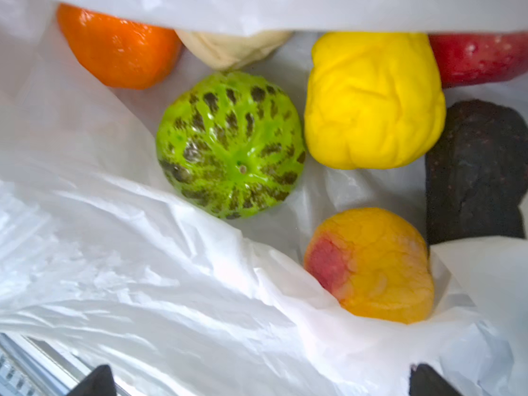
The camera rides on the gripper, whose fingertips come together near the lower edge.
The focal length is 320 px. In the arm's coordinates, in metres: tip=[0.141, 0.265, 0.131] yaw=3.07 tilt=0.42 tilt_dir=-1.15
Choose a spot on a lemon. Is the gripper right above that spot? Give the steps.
Lemon: at (374, 101)
Going straight down, the gripper lands at: (296, 262)
Error right in the image ≈ 0.038 m
Error up in the image ≈ 0.084 m
Image right, in the arm's axes = (cos(yaw), sin(yaw)) = (cos(3.07), sin(3.07)) = (-0.997, 0.072)
Image up, in the arm's axes = (-sin(yaw), cos(yaw)) = (-0.072, -0.997)
Move = error right · image right + error up · image up = 0.038 · (-0.997, 0.072) + 0.084 · (-0.072, -0.997) = (-0.044, -0.081) m
Target = tip + move = (0.141, 0.265) + (-0.044, -0.081) = (0.097, 0.184) m
Distance to move = √((-0.044)² + (-0.081)²) = 0.092 m
Lined up (within 0.02 m)? 0.092 ≥ 0.02, so no
